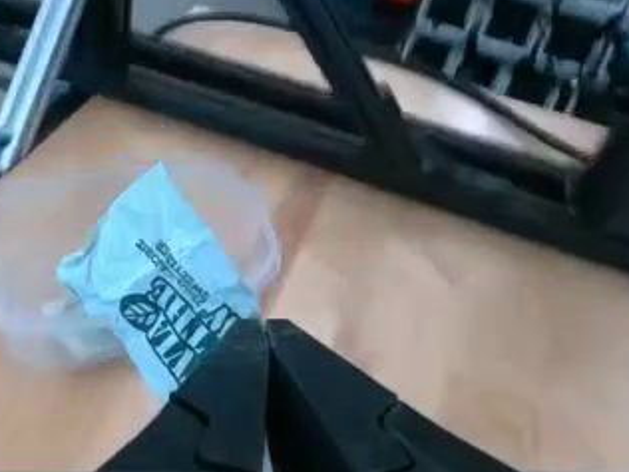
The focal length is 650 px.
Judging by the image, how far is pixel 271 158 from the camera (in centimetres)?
44.5

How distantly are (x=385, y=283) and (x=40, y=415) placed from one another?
20.2cm

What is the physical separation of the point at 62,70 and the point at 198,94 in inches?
3.97

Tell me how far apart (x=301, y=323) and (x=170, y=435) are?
28.0 centimetres

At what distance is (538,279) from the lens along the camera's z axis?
0.414 metres

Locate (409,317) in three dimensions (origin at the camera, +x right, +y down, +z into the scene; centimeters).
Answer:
(4.9, 4.4, 36.4)

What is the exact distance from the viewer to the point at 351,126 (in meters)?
0.454

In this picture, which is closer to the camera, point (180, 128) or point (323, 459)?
point (323, 459)

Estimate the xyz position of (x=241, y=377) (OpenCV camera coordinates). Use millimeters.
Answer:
(-9, 18, 80)

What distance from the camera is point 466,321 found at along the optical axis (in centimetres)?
37.2

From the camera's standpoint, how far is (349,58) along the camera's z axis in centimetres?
40.1

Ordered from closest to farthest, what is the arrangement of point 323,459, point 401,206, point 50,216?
1. point 323,459
2. point 50,216
3. point 401,206

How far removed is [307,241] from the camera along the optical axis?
390mm

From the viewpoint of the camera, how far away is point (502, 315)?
1.257 feet

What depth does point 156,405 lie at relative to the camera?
28.5 centimetres

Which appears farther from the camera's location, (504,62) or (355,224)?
(504,62)

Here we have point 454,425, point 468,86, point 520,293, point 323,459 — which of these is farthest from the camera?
point 468,86

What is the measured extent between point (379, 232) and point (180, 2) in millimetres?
2174

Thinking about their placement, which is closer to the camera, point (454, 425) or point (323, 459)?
point (323, 459)

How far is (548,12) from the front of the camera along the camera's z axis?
1912mm

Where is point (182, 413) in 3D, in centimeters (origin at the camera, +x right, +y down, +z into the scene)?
(-1.5, 1.9, 6.9)

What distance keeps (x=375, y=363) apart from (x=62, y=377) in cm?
15.4

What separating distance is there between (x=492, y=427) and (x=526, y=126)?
0.950 ft
